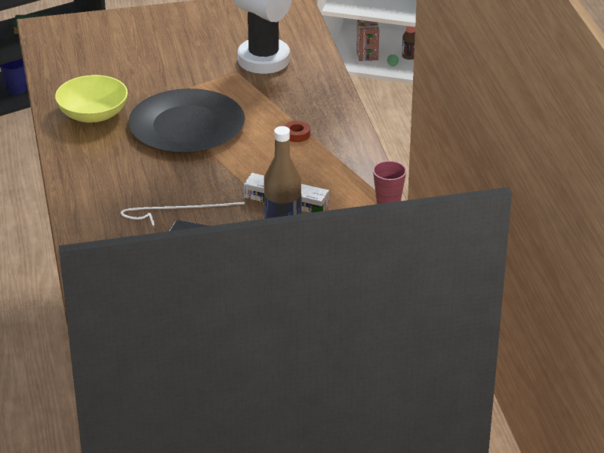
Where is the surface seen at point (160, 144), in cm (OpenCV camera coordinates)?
(-32.1, -18.5, 379.5)

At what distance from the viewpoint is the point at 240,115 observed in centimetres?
388.7

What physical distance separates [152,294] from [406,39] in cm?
280.6

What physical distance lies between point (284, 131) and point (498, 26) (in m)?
0.76

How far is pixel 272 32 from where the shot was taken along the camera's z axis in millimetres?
4030

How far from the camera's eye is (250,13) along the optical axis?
4.01 metres

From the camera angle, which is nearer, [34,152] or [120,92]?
[120,92]

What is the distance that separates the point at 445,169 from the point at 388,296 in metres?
1.50

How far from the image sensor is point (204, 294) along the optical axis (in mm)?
2903

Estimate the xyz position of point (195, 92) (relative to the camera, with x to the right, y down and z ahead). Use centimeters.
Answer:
(-25.1, -31.8, 397.1)

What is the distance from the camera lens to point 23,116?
5313 mm

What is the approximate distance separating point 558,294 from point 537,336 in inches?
8.58

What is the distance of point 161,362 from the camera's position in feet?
9.75

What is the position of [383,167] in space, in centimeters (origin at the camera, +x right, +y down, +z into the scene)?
(17.6, -12.8, 360.8)

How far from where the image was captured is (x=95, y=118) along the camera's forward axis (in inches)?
151.28

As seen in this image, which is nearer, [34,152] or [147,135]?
[147,135]

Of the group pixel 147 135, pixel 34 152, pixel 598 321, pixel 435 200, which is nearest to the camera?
pixel 435 200

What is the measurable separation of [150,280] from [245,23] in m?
1.53

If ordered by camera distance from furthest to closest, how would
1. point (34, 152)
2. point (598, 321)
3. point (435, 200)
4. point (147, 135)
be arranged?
point (34, 152) > point (147, 135) > point (598, 321) > point (435, 200)

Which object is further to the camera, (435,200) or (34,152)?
(34,152)

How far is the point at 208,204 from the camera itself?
3.62 meters

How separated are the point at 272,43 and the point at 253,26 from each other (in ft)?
0.22

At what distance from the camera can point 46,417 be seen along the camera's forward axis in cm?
420.0
